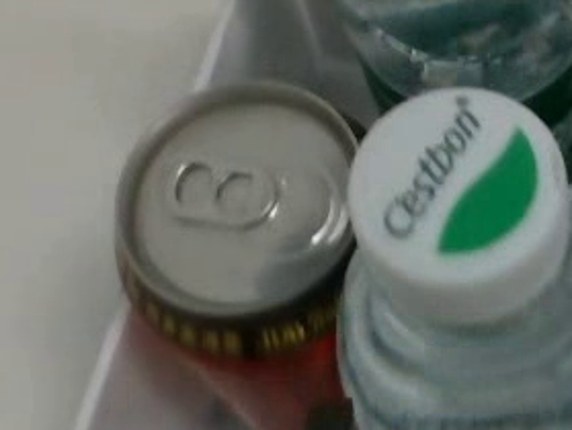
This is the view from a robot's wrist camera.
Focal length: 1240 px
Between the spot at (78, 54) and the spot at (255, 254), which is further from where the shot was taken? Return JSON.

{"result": "spot at (78, 54)"}

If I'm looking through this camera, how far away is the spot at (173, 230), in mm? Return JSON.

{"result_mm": 263}

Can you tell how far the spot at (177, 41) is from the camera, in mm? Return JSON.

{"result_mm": 424}

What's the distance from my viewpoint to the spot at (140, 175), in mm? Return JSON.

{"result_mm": 270}

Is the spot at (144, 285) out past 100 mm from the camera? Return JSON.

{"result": true}

